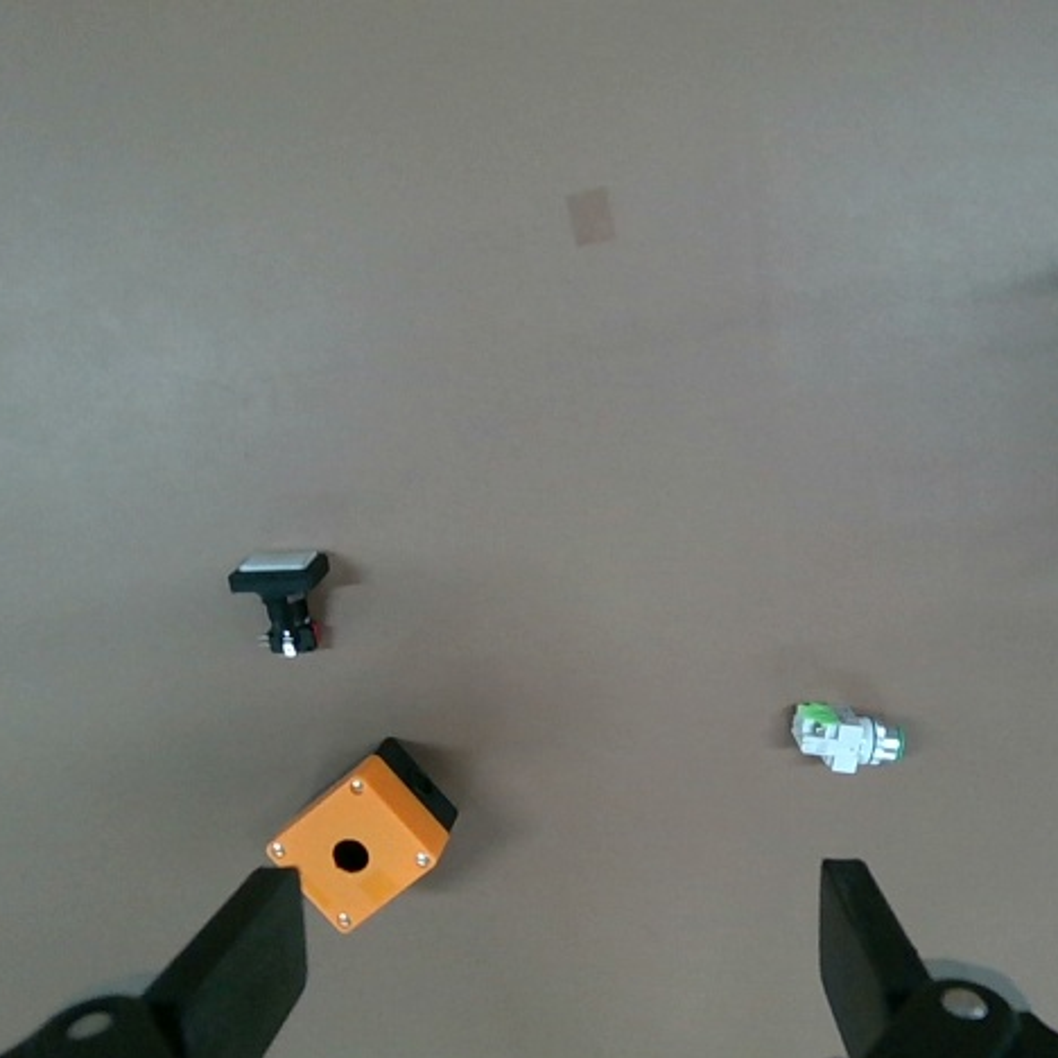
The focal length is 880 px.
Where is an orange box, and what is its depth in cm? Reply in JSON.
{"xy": [371, 835], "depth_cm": 51.0}
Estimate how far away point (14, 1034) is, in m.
0.61
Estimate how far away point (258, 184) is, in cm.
50.5
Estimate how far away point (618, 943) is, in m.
0.59
